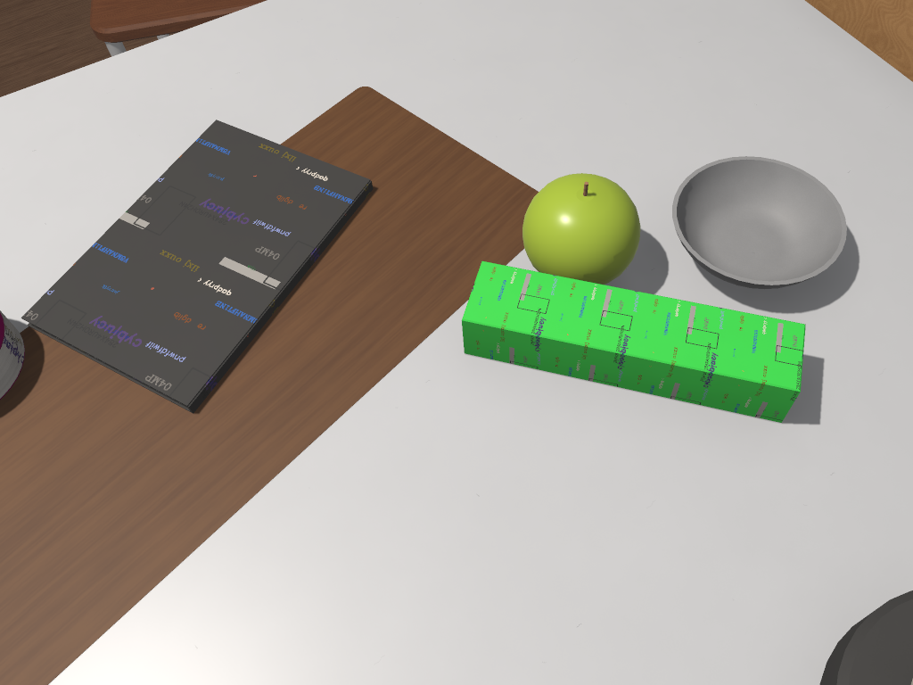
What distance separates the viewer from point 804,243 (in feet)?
1.819

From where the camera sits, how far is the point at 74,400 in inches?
20.76

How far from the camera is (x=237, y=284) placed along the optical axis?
1.833 feet

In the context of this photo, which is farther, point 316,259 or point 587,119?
point 587,119

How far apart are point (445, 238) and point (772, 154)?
25.2cm

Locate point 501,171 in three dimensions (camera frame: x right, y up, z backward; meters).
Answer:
(0.034, 0.127, -0.616)

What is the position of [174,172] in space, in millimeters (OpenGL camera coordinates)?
(-212, 127, -619)

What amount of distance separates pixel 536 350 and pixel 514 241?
0.108 meters

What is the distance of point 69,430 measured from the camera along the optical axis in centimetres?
51.6

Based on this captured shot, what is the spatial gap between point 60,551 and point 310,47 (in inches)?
17.72

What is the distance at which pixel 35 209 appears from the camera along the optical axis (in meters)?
0.620

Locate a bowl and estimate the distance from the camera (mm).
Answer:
(759,222), 572 mm

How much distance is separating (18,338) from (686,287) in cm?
44.2

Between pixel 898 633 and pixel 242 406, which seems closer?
pixel 898 633

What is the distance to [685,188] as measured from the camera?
1.830ft

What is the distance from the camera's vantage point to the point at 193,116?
667 mm

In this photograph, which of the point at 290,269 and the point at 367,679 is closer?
the point at 367,679

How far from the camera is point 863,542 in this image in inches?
17.81
